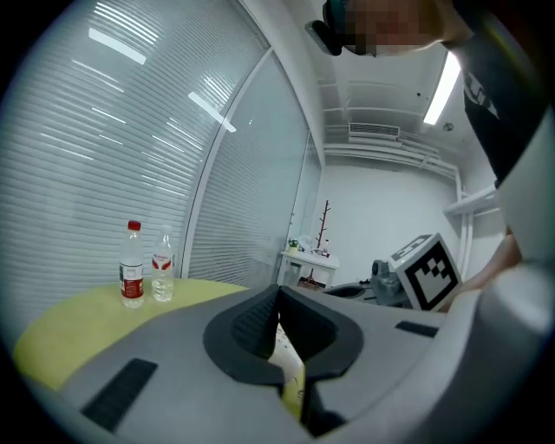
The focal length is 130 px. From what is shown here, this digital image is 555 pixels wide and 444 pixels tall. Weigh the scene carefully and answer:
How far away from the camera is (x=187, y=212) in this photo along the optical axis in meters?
0.50

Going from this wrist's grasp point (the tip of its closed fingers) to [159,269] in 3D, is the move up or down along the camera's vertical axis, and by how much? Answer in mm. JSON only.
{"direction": "down", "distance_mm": 78}

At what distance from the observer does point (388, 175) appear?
209.6 cm

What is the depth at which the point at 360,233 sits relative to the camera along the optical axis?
2253mm

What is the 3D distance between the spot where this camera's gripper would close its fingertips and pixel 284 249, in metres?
1.42

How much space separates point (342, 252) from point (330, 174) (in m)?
1.65

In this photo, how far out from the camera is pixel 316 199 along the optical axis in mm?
2446

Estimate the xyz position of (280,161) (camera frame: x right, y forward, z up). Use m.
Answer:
(0.038, 1.084, 0.531)

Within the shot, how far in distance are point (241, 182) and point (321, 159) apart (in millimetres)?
2122

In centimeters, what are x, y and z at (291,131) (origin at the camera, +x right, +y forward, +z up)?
(15.6, 115.1, 91.0)

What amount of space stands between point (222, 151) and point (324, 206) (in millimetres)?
2358

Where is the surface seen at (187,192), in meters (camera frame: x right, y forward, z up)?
(-0.379, 0.493, 0.126)

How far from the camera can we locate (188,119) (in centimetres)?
39.5

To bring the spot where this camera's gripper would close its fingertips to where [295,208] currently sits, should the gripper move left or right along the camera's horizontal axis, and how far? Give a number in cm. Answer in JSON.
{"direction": "right", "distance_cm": 22.2}

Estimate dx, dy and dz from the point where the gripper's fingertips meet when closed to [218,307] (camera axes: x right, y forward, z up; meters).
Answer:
(-0.043, -0.042, 0.002)

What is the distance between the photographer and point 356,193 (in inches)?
92.57

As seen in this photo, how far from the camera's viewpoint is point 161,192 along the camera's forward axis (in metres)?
0.40

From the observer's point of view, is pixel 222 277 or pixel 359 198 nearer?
pixel 222 277

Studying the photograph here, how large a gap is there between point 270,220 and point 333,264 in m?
0.77

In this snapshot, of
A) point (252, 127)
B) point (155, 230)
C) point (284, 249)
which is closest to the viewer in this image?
point (155, 230)

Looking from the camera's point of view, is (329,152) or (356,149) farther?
(329,152)

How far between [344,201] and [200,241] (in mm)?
2592

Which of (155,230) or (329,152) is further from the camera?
(329,152)

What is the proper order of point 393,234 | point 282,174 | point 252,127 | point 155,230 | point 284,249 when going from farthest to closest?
point 393,234 > point 284,249 > point 282,174 > point 252,127 > point 155,230

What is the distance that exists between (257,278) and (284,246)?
1.715ft

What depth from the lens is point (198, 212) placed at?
0.52 meters

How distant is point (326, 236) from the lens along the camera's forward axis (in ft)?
8.20
